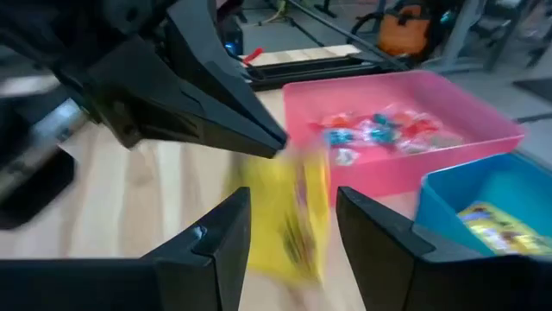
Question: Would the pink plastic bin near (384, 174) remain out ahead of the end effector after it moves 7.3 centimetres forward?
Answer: Yes.

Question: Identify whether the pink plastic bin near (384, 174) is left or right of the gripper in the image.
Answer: right

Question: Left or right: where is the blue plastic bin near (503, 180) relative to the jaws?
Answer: right

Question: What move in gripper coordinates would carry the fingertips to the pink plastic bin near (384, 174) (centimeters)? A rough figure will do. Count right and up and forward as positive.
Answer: (11, -7, 18)

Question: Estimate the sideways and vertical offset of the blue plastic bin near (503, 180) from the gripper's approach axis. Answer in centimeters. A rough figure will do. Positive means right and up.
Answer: (24, -8)

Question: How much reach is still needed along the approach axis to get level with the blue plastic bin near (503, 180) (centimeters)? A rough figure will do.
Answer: 18

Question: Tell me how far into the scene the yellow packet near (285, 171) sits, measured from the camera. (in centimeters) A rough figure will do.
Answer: 15

